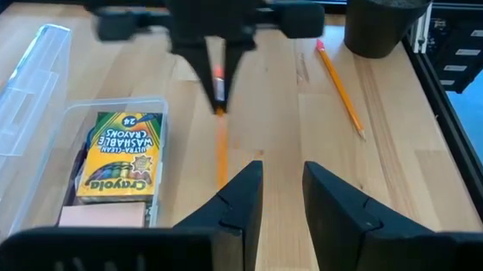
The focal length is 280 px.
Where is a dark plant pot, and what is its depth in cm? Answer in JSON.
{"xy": [388, 13], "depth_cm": 36.8}
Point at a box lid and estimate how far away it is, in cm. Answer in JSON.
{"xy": [23, 100], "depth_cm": 19.2}
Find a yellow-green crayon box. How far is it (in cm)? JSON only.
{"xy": [125, 146], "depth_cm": 28.9}
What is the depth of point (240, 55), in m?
0.24
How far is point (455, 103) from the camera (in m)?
1.48
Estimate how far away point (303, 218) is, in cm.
29.2
